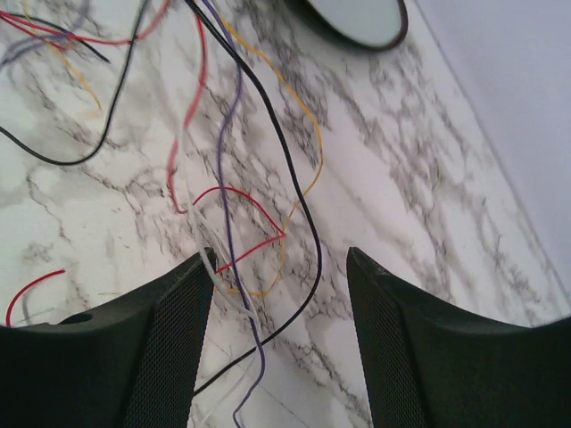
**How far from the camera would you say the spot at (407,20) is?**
45.6 centimetres

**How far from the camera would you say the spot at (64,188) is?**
24.0 centimetres

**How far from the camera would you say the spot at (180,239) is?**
26.6 centimetres

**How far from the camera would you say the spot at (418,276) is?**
36.4 centimetres

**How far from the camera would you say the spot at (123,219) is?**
25.2 centimetres

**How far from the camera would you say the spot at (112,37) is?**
29.3 centimetres

